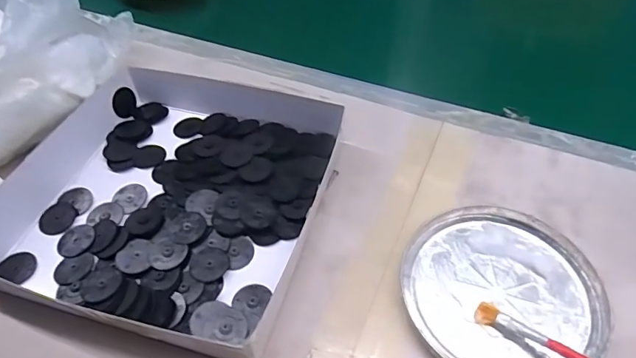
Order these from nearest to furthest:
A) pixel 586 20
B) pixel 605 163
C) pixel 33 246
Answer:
pixel 33 246
pixel 605 163
pixel 586 20

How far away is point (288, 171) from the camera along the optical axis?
1.143 feet

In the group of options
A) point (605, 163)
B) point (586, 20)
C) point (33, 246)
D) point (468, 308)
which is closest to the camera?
point (468, 308)

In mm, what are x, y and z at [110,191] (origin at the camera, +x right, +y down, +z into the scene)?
(-164, 10, 350)

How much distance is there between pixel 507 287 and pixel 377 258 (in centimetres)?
8.9

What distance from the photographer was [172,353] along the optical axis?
266 millimetres

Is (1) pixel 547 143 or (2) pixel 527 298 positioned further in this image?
(1) pixel 547 143

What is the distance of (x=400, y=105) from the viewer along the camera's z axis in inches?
16.51

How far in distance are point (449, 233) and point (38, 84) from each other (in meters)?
0.33

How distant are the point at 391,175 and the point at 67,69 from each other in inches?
11.22

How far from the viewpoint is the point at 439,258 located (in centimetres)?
30.5

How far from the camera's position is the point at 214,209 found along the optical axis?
1.067 ft

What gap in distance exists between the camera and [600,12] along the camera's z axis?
27.39 inches

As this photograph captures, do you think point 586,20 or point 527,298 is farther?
point 586,20

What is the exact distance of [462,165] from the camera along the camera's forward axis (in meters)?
0.36

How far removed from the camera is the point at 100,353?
0.889 feet

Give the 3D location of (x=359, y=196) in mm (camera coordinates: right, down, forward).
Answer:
(33, 14, 346)

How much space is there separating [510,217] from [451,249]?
0.05 meters

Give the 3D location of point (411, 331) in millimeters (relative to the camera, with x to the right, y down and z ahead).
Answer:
(59, 96, 273)

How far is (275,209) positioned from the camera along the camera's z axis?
32.5 cm

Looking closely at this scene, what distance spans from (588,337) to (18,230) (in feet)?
1.29

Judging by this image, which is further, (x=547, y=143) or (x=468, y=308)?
(x=547, y=143)

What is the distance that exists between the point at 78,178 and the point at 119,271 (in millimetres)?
106
